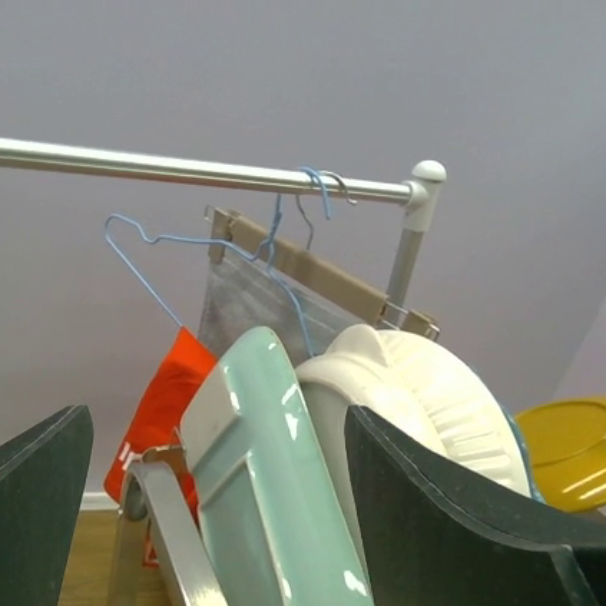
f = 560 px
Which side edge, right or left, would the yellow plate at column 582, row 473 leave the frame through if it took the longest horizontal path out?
left
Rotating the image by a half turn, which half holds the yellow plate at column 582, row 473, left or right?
left
